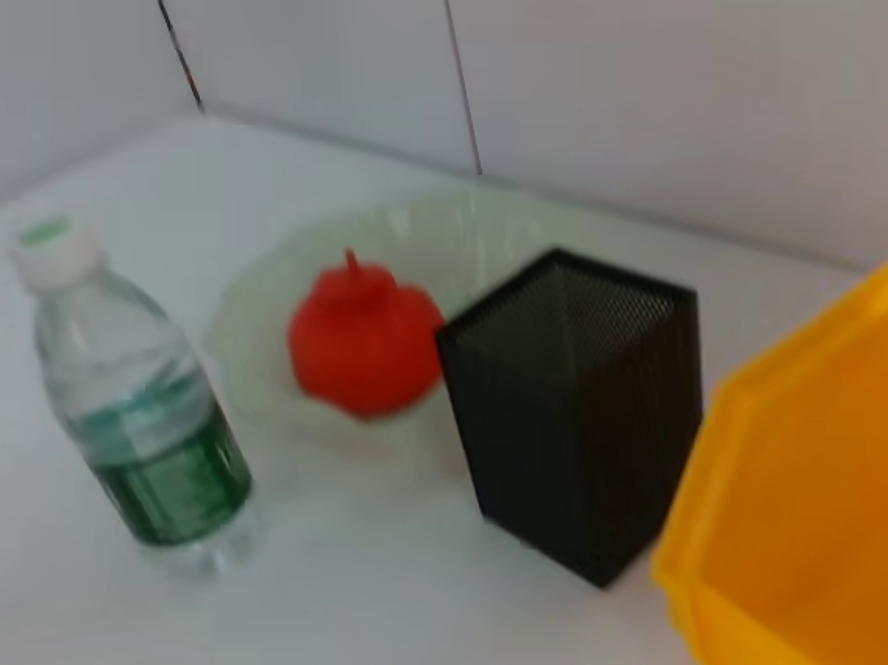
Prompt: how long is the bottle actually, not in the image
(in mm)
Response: 160

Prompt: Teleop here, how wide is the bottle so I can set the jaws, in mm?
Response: 60

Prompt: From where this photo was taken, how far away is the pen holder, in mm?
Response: 323

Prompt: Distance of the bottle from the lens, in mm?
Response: 385

